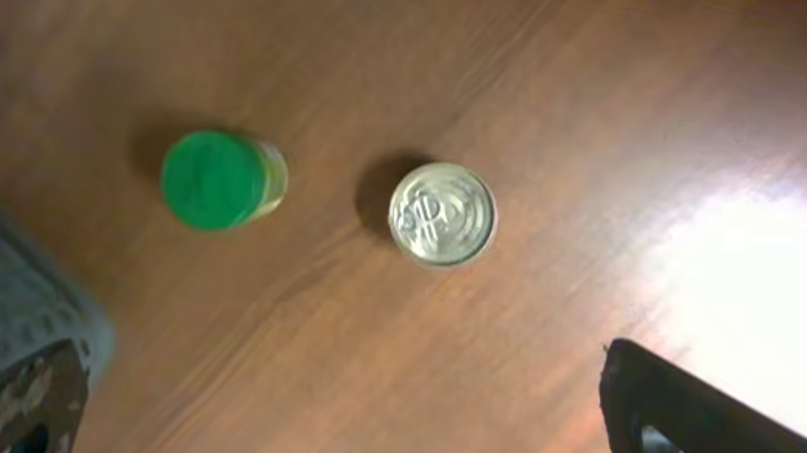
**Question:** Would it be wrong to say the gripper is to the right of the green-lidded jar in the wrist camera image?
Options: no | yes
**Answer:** no

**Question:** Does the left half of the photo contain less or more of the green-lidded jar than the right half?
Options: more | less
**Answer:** more

